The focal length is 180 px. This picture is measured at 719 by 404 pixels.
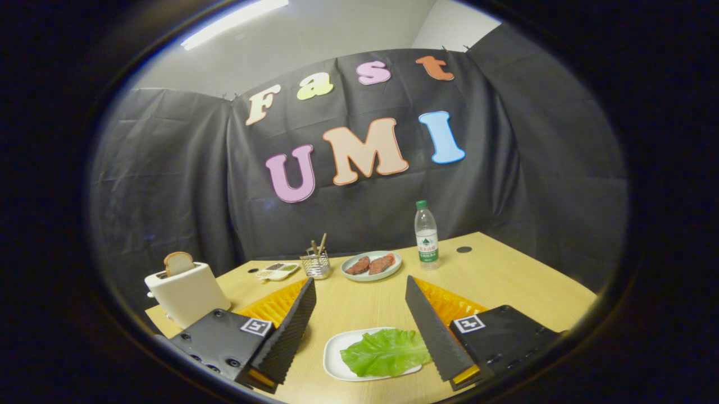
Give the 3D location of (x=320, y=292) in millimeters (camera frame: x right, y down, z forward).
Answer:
(-131, 287, 495)

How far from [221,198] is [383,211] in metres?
0.99

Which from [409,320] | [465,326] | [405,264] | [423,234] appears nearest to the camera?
[465,326]

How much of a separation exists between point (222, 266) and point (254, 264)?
27.5 centimetres

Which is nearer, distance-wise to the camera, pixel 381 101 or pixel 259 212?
pixel 381 101

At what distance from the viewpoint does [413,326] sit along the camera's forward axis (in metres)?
0.28

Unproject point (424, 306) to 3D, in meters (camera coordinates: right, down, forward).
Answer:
(0.038, 0.071, 0.096)

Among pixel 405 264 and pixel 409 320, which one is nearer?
pixel 409 320

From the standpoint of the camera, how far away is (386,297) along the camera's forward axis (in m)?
0.42

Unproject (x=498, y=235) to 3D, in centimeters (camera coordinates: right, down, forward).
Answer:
(67.8, 15.4, 73.8)

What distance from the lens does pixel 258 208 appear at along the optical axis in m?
0.98

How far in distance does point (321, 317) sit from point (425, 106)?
109.7 centimetres

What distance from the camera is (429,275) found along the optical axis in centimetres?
48.4

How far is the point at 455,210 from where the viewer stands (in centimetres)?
78.1

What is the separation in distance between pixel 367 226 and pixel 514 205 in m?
0.77

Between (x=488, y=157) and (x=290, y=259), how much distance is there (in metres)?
1.23

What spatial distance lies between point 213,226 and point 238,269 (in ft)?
1.15

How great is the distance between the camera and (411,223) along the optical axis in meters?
0.86

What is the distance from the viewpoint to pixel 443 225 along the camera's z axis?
2.642 feet

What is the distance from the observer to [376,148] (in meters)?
0.85

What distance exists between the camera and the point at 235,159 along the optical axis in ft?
3.21

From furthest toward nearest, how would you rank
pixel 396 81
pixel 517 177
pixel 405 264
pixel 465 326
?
1. pixel 396 81
2. pixel 517 177
3. pixel 405 264
4. pixel 465 326
